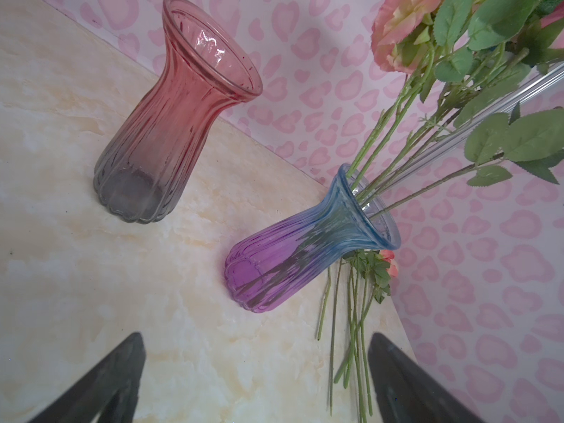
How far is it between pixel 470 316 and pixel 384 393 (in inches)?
30.89

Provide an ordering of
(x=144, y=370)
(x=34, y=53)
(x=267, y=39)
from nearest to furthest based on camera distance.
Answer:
(x=144, y=370) < (x=34, y=53) < (x=267, y=39)

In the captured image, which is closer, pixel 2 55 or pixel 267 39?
pixel 2 55

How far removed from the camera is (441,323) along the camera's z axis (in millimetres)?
727

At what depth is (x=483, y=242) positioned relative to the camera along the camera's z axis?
724 millimetres

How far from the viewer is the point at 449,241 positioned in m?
0.774

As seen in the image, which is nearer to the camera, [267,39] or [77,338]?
[77,338]

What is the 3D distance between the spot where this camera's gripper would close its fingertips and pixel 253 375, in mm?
264

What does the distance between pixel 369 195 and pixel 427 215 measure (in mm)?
640

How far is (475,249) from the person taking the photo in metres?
0.729

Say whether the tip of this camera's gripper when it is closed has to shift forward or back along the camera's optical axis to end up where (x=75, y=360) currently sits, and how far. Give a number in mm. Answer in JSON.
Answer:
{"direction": "forward", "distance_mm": 95}

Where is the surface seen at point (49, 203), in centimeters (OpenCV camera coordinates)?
(-25.1, -0.8, 22.7)

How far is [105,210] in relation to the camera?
26.7 cm

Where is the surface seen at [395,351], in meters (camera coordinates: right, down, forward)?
(0.037, 0.044, 0.084)

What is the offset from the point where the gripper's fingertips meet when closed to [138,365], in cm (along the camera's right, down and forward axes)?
(-4.2, 0.4, -0.9)

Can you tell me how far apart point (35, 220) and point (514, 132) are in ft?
1.664

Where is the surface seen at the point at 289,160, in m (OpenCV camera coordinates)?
(0.020, -0.156, 0.779)

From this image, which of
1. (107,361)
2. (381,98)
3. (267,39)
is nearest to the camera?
(107,361)

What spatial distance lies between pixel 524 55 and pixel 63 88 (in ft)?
1.822

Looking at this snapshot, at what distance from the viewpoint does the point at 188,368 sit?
0.832 ft

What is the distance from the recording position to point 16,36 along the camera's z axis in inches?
11.29

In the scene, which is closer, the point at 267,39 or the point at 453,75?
the point at 453,75

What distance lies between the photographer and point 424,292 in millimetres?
775

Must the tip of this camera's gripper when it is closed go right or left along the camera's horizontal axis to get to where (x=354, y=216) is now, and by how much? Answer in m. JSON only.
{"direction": "right", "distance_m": 0.079}

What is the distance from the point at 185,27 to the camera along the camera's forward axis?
204 millimetres

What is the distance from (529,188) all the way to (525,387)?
17.40 inches

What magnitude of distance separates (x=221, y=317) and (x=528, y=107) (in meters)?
0.955
